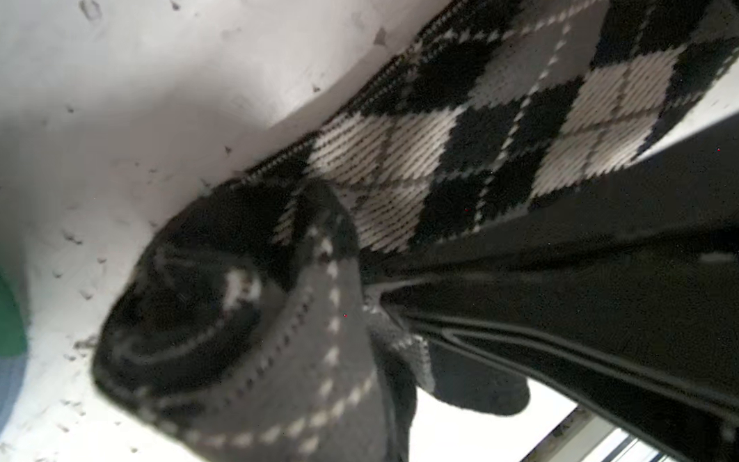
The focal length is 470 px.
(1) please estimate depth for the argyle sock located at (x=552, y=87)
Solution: It's roughly 11.5 centimeters from the lens.
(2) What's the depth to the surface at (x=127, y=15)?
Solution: 8.7 centimeters.
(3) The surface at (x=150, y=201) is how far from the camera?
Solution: Its depth is about 10.3 centimeters.
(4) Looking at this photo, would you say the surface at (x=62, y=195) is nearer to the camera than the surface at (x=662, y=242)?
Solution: no
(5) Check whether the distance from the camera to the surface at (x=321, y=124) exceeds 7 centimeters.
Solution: yes
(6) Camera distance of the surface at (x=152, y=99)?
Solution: 9.5 centimeters or so.
